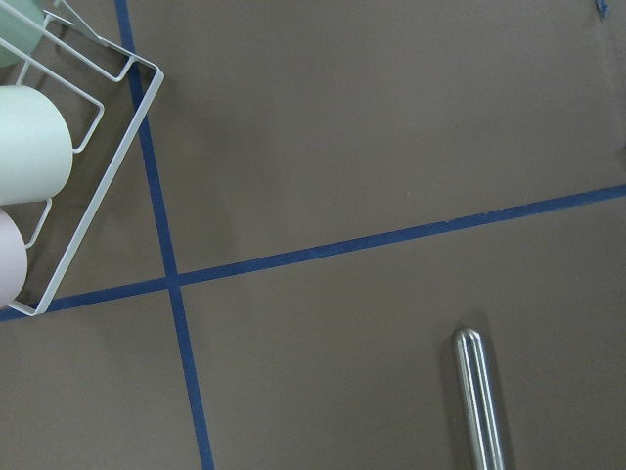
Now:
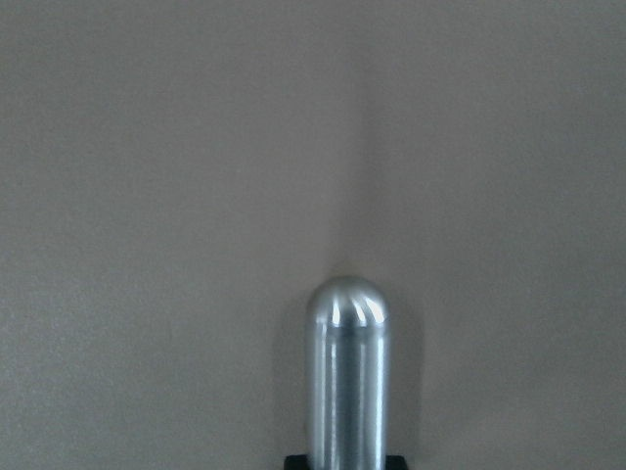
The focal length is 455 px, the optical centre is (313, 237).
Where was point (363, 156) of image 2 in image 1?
[458, 285]
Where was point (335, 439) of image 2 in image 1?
[472, 393]
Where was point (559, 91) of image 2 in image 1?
[516, 254]
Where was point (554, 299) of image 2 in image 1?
[539, 325]
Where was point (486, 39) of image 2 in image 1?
[488, 243]
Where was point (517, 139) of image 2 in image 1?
[507, 271]
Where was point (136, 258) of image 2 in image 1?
[385, 334]
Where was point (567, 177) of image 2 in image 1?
[528, 280]
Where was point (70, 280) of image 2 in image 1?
[363, 347]
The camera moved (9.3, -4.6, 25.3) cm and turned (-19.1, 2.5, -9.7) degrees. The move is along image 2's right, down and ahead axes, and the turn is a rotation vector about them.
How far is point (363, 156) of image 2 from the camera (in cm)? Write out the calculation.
Same point in image 1: (458, 285)
Lens distortion: small
Corrected for the turn = (458, 285) rotated by (19.1, -2.5, 9.7) degrees = (441, 155)
Disparity in x = 441 - 363 = 78 px
Pixels from centre = 441 - 313 = 128 px
Depth = (focal length * move right - pixels from centre * move ahead) / disparity = (455 * 9.3 - 128 * 25.3) / 78 = (4231.5 - 3238.4) / 78 = 993.1 / 78 = 12.7 cm
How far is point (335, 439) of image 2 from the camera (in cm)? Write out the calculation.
Same point in image 1: (472, 393)
Lens distortion: small
Corrected for the turn = (472, 393) rotated by (19.1, -2.5, 9.7) degrees = (427, 256)
Disparity in y = 256 - 439 = -183 px
Pixels from centre = 256 - 237 = 19 px
Depth = (focal length * move down - pixels from centre * move ahead) / disparity = (455 * (-4.6) - 19 * 25.3) / (-183) = (-2093 - 480.7) / (-183) = -2573.7 / (-183) = 14.1 cm
